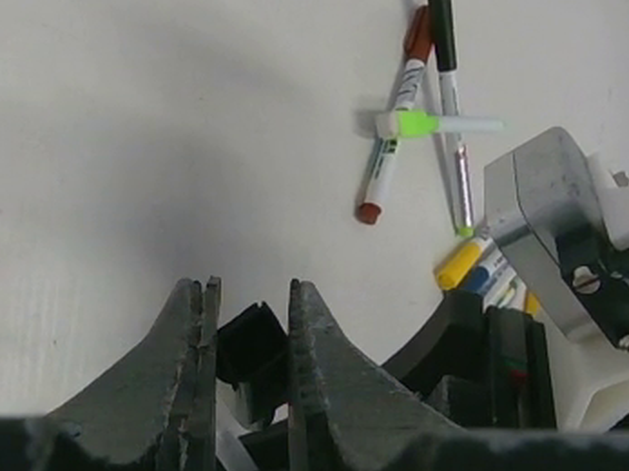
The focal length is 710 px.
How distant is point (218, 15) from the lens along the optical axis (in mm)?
278

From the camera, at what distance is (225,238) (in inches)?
11.01

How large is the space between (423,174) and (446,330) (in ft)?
0.650

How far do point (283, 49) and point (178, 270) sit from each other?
4.45 inches

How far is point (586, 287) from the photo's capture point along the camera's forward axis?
169 mm

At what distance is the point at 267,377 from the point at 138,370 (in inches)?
1.72

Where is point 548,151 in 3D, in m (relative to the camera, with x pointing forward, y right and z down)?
(0.183, 0.059, -0.021)

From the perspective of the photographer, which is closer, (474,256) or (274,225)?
(274,225)

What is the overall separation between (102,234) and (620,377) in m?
0.159

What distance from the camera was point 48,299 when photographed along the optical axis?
0.217 meters

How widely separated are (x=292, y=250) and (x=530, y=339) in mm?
125

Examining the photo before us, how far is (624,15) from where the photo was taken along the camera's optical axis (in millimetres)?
735

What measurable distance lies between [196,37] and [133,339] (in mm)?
117

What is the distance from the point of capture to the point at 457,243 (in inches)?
17.10

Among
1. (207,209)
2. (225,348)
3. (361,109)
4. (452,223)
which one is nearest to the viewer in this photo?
(225,348)

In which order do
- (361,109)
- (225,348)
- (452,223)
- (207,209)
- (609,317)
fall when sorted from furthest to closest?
(452,223) > (361,109) > (207,209) > (609,317) > (225,348)

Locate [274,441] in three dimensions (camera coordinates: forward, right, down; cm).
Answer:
(23.4, -1.3, 6.7)

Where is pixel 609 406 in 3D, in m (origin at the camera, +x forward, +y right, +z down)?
(0.189, 0.075, 0.044)

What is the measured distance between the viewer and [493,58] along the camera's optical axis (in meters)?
0.482

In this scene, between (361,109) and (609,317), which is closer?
(609,317)

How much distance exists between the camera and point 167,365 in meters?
0.095

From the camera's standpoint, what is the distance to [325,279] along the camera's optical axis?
1.082ft

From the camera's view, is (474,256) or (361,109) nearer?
(361,109)
